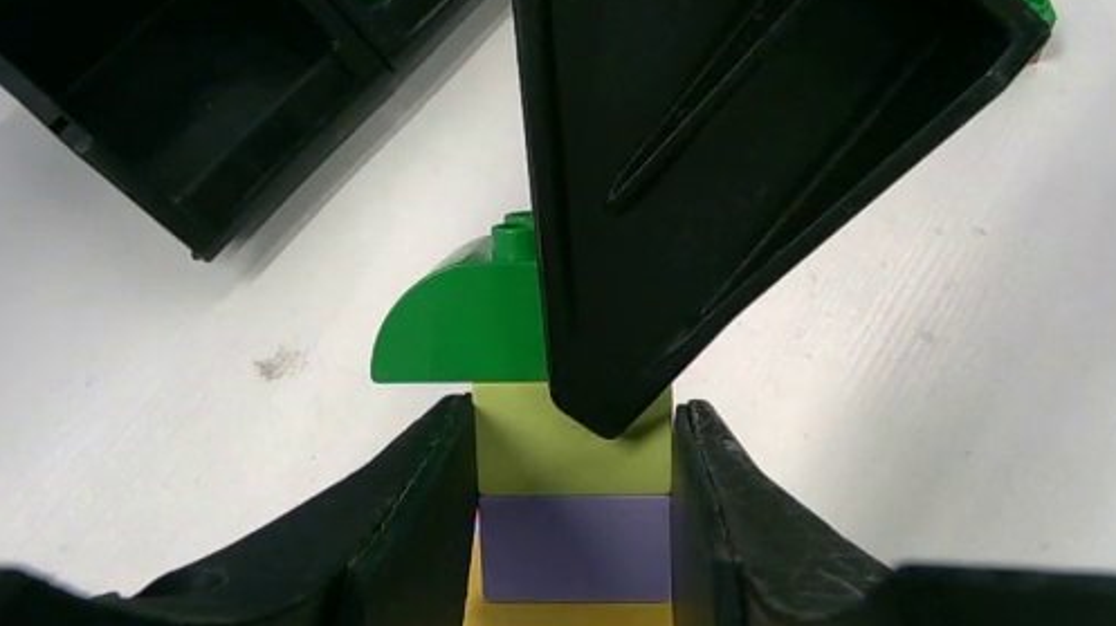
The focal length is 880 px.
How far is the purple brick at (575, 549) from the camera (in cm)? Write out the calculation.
Physical size: about 1.8 cm
Edge pixels: (575, 496), (575, 600)
Size in the image = 600 - 496 = 104 px
Distance from the camera = focal length * physical size / size in the image = 880 * 1.8 / 104 = 15.2 cm
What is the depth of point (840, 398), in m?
0.338
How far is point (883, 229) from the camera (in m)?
0.364
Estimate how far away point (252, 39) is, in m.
0.459
